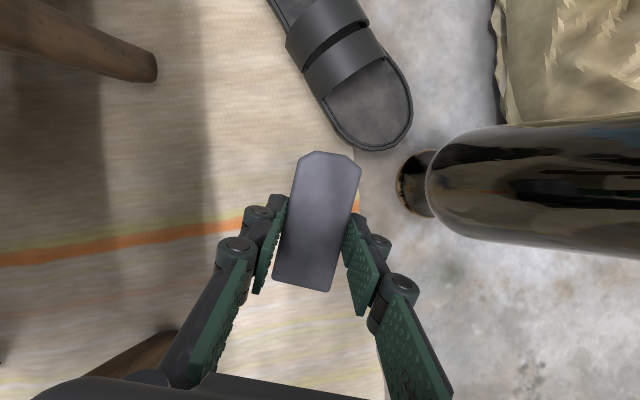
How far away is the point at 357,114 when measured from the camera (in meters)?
0.281

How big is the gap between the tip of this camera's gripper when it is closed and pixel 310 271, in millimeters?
26

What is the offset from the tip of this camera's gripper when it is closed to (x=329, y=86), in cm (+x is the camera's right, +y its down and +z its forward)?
(1.2, -12.8, 8.7)

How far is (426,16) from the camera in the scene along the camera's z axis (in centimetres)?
30.0

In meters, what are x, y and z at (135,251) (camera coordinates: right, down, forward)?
(-0.194, 0.054, 0.286)

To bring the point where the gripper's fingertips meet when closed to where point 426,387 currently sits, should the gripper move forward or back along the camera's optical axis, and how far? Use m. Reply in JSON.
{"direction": "back", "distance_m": 0.095}

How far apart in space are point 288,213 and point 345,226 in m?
0.038

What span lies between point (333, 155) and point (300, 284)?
85mm

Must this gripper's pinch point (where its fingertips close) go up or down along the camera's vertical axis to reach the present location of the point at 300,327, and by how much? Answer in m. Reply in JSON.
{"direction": "down", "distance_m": 0.124}

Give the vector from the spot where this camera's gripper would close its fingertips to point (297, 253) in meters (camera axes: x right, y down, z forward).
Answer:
(-0.011, 0.013, 0.004)

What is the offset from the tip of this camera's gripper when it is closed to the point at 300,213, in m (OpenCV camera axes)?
(-0.009, -0.012, 0.003)

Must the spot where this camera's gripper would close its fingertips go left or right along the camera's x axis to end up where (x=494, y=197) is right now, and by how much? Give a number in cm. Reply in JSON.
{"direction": "right", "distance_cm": 10.4}

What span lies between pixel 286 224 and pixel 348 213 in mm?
40

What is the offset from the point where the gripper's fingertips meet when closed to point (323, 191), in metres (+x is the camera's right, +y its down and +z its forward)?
(0.005, -0.026, 0.003)

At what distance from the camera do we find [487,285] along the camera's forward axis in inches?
12.89

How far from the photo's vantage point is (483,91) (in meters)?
0.311

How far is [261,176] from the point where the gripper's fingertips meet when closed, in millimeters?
145

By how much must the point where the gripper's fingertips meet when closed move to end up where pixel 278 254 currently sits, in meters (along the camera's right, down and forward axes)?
(-0.023, 0.014, 0.004)

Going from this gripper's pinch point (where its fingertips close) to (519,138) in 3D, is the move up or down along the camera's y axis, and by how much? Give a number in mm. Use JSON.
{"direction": "up", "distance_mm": 55}

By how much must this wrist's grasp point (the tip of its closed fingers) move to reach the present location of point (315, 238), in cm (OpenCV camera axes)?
(0.0, 0.4, 0.5)
